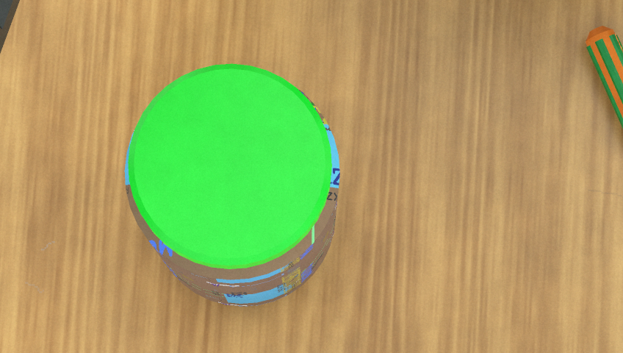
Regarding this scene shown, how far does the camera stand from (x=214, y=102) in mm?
601

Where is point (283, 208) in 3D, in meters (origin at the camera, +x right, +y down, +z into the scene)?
(-0.008, 0.010, 0.596)

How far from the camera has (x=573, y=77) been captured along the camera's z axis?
735 mm

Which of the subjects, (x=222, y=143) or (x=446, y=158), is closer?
(x=222, y=143)

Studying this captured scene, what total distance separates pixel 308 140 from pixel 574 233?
0.17m

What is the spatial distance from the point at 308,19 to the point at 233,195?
0.16m

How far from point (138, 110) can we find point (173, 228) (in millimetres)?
146

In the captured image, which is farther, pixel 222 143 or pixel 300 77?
pixel 300 77

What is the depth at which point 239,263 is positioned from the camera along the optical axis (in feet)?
1.95

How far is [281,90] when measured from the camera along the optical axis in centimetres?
60.1

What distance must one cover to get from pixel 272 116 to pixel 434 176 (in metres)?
0.14

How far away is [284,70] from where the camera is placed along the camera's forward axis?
73.6cm

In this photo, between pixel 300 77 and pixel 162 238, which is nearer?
pixel 162 238

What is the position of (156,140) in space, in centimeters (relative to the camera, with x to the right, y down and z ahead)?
(-4.8, -1.1, 59.9)

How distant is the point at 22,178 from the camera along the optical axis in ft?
2.39

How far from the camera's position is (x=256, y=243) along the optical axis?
1.950 ft

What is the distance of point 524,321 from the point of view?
28.43 inches
